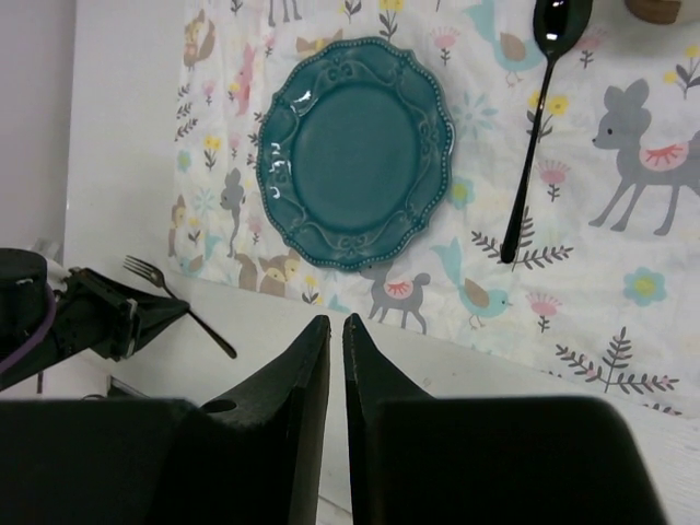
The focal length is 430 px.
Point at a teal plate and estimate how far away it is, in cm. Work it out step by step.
Position in the image: (358, 131)
Opposite edges: (342, 269), (366, 38)
Span in the image = √((366 - 342)² + (269 - 38)²) = 232 px
True span ≈ 20.1 cm
Depth = focal length × true span / span in the image = 430 × 20.1 / 232 = 37.3 cm
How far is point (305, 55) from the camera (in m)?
0.421
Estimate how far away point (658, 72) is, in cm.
28.3
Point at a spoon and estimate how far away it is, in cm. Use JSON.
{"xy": [560, 21], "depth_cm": 30.1}
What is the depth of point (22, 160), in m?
0.640
